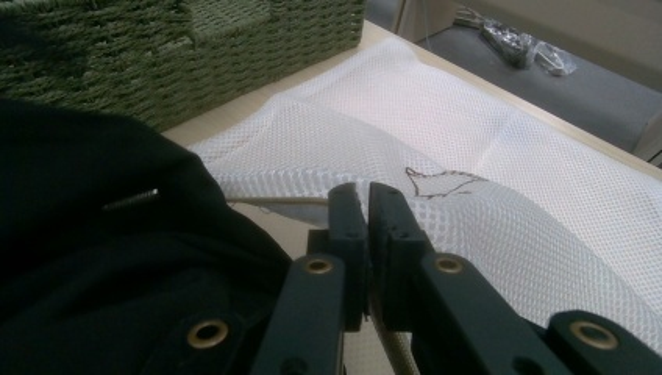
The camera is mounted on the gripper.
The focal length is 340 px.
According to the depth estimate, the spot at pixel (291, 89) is 32 cm from the camera.
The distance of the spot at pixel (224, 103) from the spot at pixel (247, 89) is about 3 cm.
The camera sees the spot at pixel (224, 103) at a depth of 33 cm.
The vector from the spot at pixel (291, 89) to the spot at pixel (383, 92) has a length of 10 cm.
